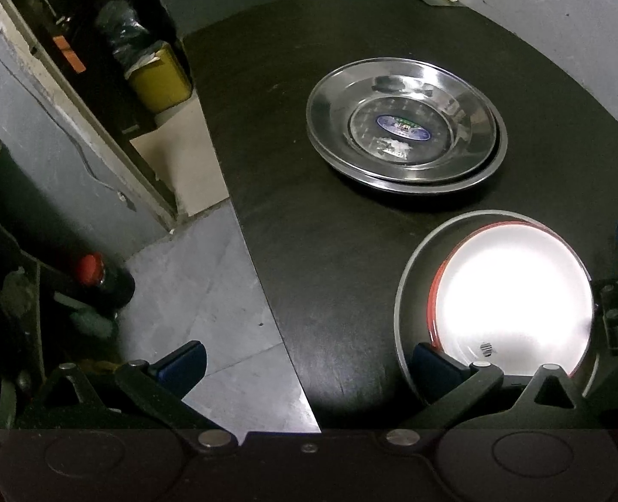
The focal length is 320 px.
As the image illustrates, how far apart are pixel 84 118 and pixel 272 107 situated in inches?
29.11

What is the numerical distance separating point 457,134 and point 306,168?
138mm

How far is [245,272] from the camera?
1072 millimetres

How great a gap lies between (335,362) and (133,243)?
1.198 metres

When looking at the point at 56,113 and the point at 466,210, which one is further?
the point at 56,113

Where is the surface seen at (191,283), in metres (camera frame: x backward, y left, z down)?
(-1.090, 0.422, 0.113)

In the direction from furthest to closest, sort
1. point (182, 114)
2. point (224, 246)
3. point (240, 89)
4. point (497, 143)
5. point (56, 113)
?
point (182, 114) > point (224, 246) > point (56, 113) > point (240, 89) > point (497, 143)

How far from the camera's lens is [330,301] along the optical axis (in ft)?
0.691

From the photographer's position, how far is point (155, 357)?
983mm

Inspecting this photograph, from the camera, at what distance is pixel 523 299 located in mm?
144

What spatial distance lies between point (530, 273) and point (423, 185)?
0.096 m

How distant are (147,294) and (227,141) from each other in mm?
1002

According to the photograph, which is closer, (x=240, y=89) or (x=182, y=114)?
(x=240, y=89)

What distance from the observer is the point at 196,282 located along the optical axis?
1.088 meters

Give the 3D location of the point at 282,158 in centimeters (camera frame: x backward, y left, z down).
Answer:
(-27.4, 2.3, -8.2)

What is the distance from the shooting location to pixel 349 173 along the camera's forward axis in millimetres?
220

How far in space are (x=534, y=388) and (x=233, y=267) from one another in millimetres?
1071

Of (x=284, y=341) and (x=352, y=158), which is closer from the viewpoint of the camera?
(x=284, y=341)

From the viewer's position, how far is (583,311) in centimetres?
11.9

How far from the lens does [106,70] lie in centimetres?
113.1

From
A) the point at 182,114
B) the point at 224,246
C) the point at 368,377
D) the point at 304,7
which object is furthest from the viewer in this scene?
the point at 182,114

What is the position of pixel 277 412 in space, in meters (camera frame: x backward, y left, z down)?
(-0.851, 0.092, 0.469)

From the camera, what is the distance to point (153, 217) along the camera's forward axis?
3.623 feet
